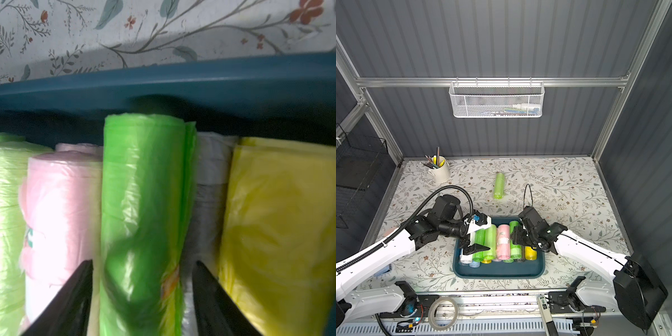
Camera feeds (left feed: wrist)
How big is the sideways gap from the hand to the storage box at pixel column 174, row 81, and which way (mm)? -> 12 mm right
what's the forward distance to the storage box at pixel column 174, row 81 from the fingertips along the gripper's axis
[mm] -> 23 mm
